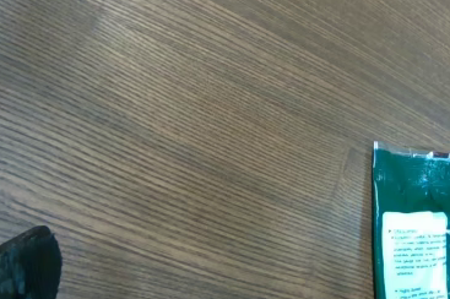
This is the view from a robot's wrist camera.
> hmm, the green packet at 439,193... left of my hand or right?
Right
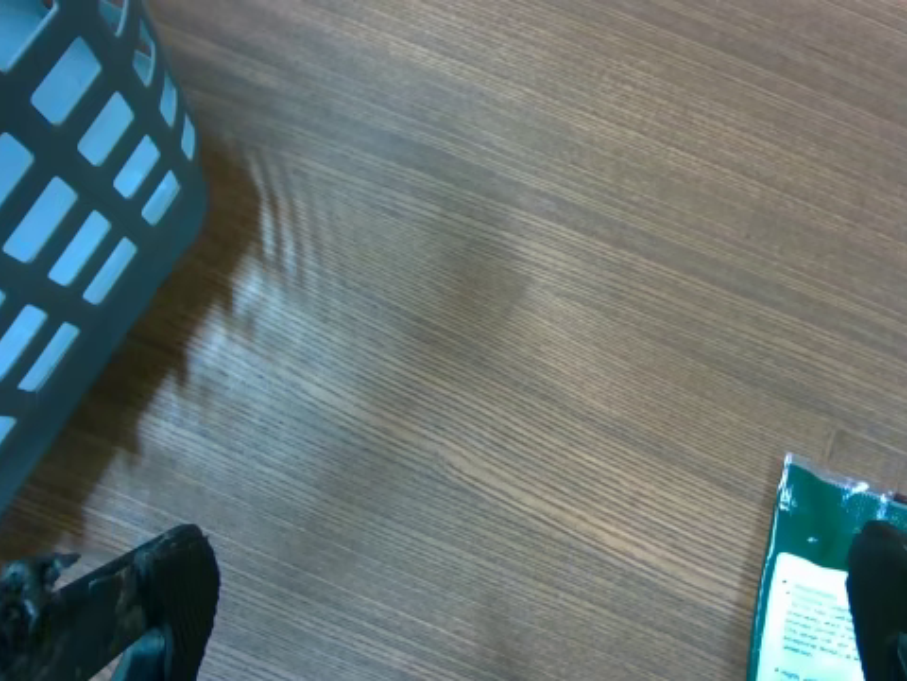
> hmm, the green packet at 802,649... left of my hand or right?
Right
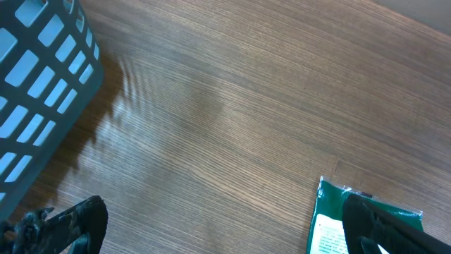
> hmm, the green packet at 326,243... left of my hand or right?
Right
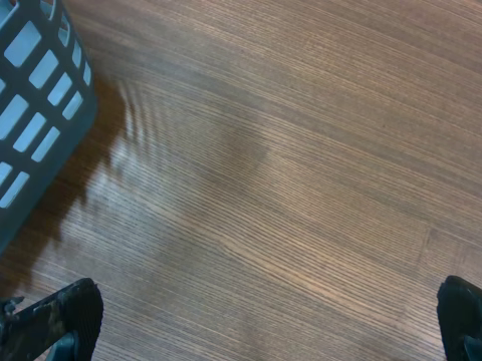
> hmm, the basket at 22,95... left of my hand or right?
Left
